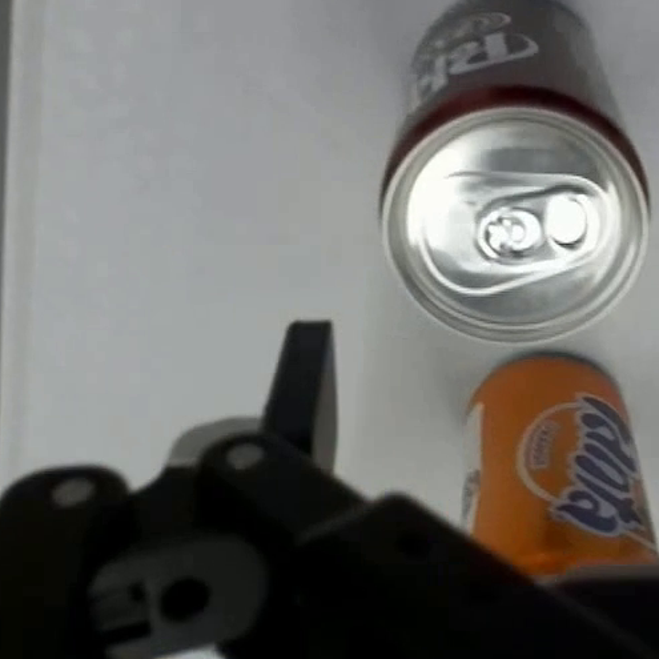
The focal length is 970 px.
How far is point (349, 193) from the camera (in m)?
0.31
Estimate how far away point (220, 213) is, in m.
0.32
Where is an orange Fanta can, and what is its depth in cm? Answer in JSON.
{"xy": [557, 506], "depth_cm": 26.1}
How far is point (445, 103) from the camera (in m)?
0.20
